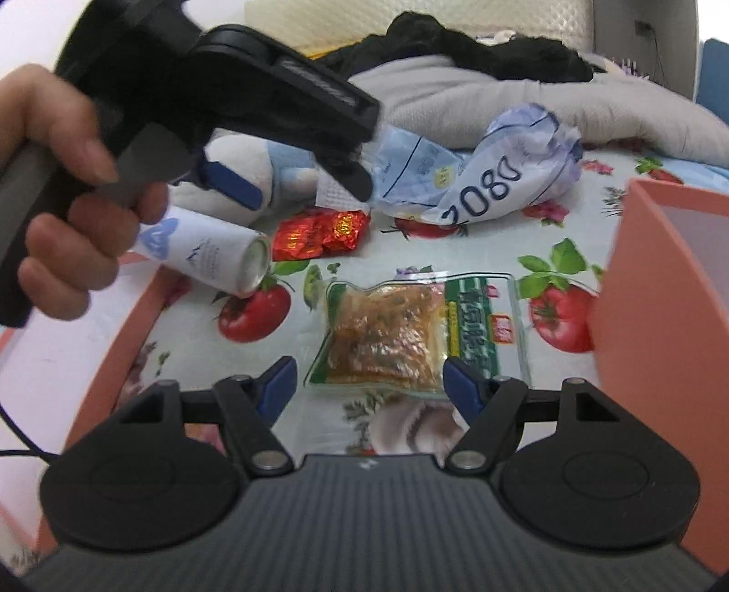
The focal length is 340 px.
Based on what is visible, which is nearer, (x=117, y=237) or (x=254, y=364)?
(x=117, y=237)

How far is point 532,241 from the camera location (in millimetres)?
288

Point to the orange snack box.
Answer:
(656, 292)

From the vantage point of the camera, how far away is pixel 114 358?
0.224 metres

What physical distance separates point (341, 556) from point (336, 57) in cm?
104.0

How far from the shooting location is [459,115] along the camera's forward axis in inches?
16.30

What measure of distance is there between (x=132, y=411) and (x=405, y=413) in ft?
0.519

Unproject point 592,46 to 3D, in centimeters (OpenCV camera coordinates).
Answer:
(113.4, -119.9, 111.8)

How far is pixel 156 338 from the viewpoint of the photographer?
0.270 meters

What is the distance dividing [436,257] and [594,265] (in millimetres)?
147

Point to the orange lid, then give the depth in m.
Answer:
(137,319), 0.259 m

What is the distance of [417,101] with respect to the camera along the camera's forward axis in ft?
1.404

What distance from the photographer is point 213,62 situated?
0.088 metres

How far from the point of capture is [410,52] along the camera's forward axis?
0.595 m

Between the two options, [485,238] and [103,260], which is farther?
[485,238]

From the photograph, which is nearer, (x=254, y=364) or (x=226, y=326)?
(x=254, y=364)

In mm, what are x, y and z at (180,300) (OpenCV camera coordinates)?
(-192, 20, 304)

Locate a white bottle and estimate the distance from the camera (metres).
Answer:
(205, 255), 0.256 metres

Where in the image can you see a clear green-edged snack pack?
[413,335]

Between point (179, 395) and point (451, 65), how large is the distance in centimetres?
74.2

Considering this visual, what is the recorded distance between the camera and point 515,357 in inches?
8.03
